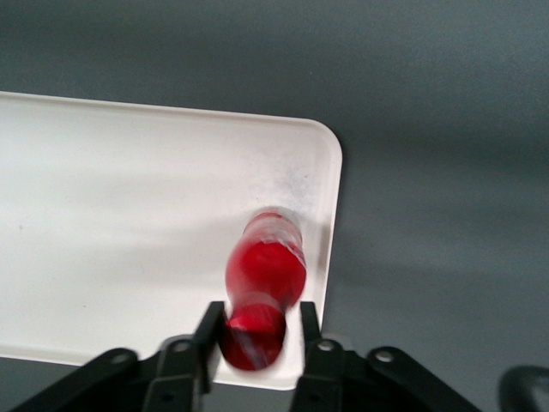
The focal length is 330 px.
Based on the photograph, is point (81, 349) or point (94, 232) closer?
point (94, 232)

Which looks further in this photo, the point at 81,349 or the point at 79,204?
the point at 81,349

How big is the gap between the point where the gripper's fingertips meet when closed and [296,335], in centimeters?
19.5

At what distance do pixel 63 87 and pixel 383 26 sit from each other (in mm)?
296

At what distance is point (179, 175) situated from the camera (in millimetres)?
314

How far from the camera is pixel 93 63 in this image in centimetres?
30.1

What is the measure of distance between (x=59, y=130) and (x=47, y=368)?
0.841ft

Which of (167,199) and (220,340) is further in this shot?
(167,199)

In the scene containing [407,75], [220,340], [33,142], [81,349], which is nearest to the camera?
[220,340]

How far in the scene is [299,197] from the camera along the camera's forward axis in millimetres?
312

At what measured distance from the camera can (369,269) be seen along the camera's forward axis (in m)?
0.323

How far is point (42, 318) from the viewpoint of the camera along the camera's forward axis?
344 mm

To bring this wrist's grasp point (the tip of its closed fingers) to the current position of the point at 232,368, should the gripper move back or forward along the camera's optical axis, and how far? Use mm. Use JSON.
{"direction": "back", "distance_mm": 21}

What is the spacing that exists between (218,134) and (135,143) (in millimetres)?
80

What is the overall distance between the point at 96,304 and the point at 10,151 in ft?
0.563

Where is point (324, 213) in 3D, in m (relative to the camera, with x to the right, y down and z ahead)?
(0.043, 0.007, 0.313)

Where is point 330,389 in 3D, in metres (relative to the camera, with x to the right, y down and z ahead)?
(0.013, 0.045, 0.080)

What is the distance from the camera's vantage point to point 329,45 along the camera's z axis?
11.44 inches

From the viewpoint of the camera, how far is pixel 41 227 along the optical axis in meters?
0.328

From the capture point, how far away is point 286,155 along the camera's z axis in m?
0.306

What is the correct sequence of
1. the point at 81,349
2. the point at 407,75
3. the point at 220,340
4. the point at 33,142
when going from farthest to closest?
the point at 81,349 → the point at 33,142 → the point at 407,75 → the point at 220,340

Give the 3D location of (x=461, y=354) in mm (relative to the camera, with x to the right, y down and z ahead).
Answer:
(186, 150, 333)

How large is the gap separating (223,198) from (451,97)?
227mm

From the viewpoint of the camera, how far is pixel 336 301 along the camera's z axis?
32.9 centimetres

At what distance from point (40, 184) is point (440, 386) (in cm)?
36.9

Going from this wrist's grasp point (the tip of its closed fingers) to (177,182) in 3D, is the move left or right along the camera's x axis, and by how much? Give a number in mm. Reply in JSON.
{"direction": "left", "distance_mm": 86}

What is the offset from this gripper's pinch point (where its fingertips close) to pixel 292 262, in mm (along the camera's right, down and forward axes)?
(18, -20, 40)
